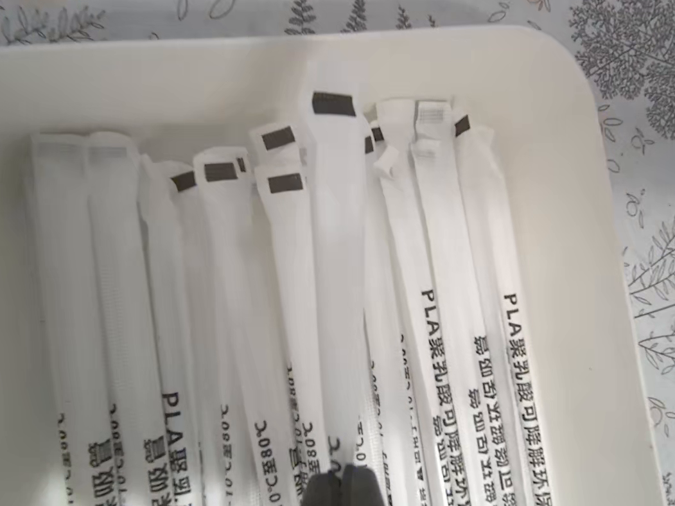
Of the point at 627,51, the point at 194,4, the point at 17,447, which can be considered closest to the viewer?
the point at 17,447

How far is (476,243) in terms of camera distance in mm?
158

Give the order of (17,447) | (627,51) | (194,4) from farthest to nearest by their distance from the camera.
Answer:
(627,51) → (194,4) → (17,447)

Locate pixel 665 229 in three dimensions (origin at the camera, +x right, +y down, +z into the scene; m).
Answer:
(0.142, -0.010, 0.190)

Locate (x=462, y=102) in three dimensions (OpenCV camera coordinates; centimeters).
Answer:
(4.4, -5.0, 15.4)

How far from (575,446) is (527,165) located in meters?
0.097

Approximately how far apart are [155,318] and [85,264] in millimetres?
24

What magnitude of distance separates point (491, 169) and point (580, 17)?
83 millimetres

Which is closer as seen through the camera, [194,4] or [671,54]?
[194,4]

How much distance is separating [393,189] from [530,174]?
0.171ft

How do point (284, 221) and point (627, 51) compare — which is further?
point (627, 51)

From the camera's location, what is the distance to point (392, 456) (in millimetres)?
145

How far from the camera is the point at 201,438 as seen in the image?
0.125m

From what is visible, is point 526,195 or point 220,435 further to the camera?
point 526,195

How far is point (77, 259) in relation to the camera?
0.400 feet

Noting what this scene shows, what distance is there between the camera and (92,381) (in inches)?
4.76

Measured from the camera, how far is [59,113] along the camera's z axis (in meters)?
0.114

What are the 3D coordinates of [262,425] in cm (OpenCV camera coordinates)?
(-2.2, 4.7, 12.8)

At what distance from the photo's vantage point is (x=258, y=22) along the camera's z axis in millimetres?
146

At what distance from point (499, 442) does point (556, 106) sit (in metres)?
0.109

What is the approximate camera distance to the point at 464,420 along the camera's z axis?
152 millimetres

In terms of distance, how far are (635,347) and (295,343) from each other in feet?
0.337

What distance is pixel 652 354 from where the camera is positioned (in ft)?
0.606
